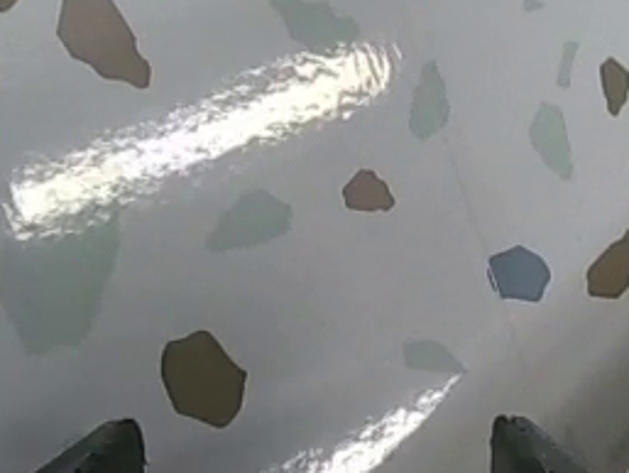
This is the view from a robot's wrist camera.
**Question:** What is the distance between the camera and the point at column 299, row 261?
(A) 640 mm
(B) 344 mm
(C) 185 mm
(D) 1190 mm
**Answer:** C

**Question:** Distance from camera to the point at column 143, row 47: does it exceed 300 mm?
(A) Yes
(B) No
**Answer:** B

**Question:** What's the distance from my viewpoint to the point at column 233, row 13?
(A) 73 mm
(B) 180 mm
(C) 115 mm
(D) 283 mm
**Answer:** B

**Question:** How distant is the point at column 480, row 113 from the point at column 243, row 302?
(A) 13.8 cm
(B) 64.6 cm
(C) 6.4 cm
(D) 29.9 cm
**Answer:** C

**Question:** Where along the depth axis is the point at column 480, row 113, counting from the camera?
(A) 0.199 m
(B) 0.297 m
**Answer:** A

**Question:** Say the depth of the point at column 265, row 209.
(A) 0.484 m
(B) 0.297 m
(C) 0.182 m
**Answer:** C

